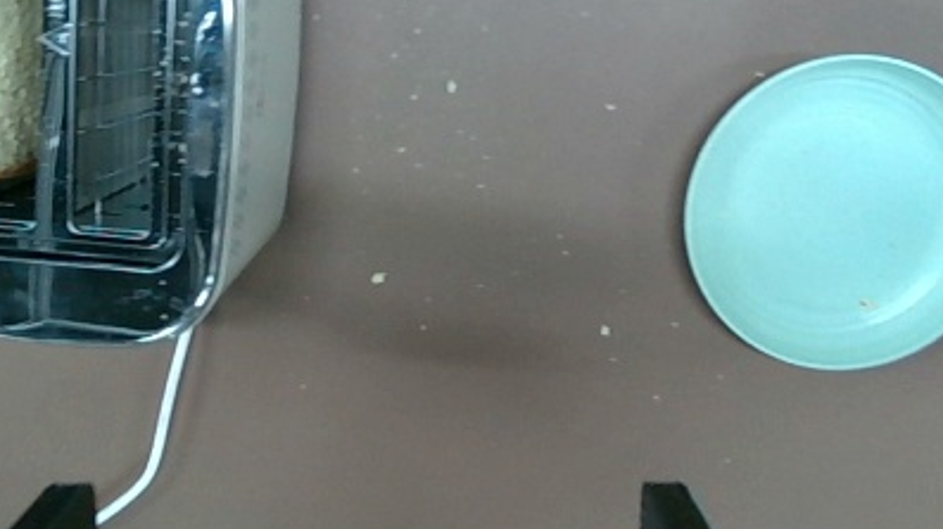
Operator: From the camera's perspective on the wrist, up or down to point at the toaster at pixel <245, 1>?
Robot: up
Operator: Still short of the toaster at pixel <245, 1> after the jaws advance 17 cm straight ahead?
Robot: yes
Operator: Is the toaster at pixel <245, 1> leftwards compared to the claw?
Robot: yes
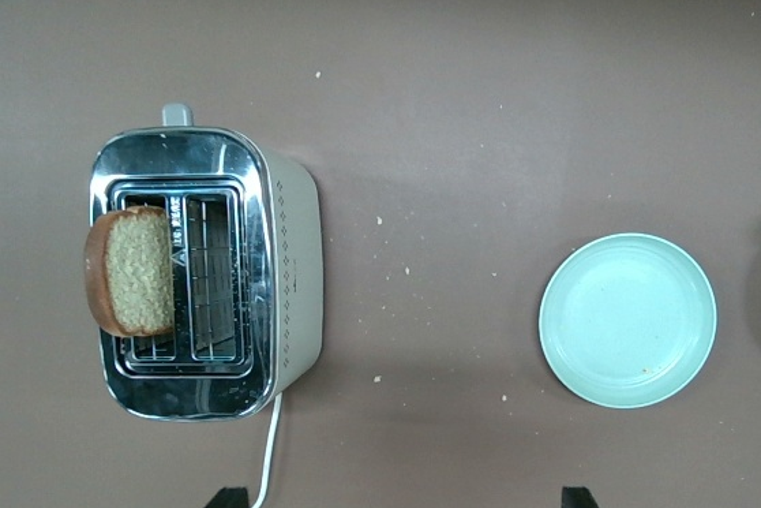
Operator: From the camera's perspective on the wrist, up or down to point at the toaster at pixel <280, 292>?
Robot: up
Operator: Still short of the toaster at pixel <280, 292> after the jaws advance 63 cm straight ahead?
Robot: no
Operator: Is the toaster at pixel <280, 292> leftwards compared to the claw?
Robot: yes
